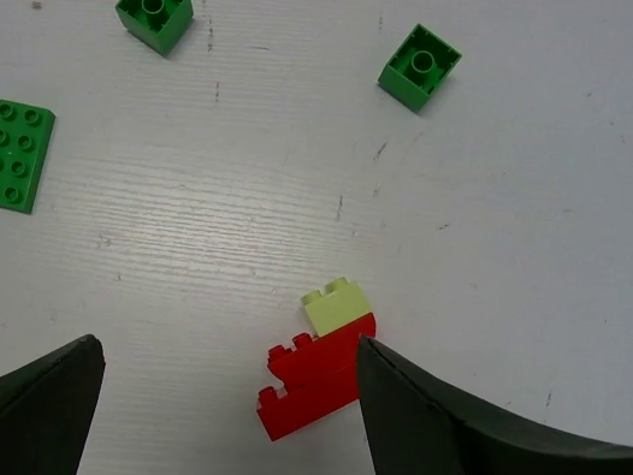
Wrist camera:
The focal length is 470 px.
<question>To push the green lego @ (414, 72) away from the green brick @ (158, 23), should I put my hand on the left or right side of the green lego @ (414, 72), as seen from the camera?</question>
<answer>left</answer>
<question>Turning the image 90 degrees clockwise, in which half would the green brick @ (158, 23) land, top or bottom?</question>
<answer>top</answer>
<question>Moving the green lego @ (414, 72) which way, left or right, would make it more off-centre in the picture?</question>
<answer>right</answer>
